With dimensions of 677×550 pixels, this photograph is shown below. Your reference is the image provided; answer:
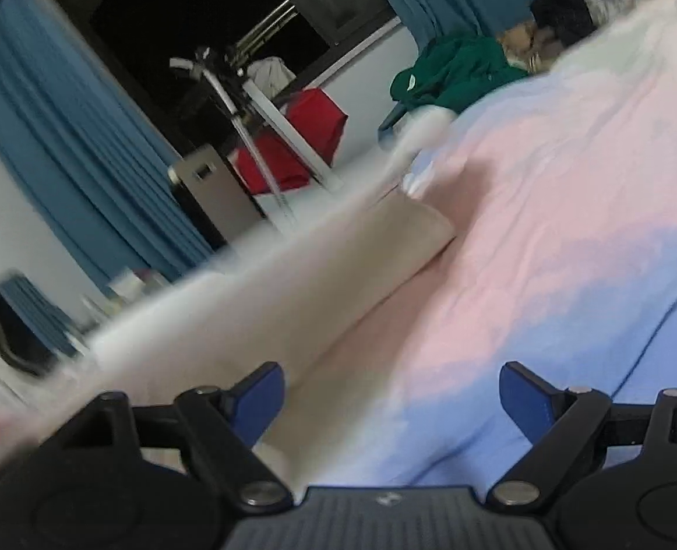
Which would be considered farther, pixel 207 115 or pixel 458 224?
pixel 207 115

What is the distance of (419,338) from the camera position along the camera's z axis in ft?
1.220

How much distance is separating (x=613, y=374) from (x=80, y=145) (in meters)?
2.288

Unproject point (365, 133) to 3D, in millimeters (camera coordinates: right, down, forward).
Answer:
(107, -604, 1782)

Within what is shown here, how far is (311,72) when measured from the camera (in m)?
1.739

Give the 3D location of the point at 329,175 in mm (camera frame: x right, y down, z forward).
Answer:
(-30, -293, 1264)

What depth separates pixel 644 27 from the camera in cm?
42.3

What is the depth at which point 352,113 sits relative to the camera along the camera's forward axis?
68.89 inches

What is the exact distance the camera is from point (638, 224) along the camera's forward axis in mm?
264

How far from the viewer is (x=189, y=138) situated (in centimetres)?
212.3

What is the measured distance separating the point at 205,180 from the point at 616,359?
1.204 metres

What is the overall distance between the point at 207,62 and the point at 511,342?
1.064 metres

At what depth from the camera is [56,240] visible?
2037mm

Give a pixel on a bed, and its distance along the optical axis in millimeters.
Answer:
[586,230], 304 millimeters

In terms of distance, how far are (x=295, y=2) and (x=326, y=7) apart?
14.4cm

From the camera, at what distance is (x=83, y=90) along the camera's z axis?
1686mm

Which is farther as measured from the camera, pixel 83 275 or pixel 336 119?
pixel 83 275

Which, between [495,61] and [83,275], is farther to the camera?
[83,275]
